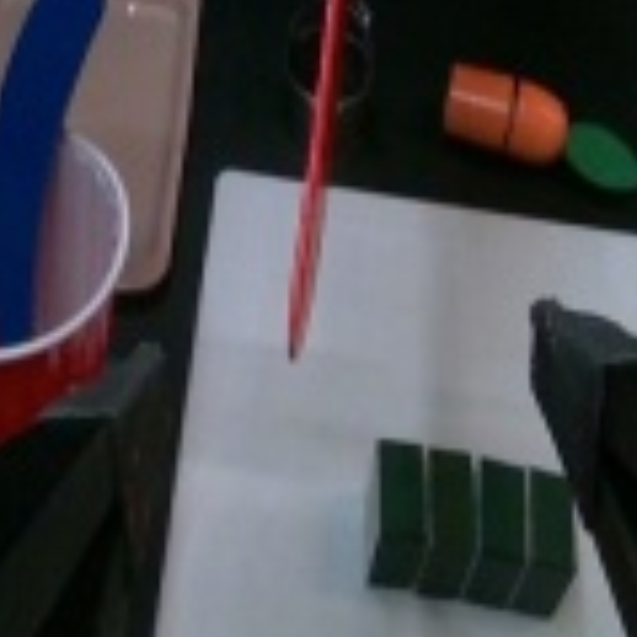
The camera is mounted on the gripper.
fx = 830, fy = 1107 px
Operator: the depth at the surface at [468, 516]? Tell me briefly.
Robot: The camera is 38.9 centimetres from the surface at [468, 516].
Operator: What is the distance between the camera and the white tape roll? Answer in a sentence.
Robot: I can't tell, because I don't see any white tape roll.
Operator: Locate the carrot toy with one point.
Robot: [505, 99]
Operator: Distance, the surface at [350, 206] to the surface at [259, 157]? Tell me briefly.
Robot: The distance is about 6.9 centimetres.
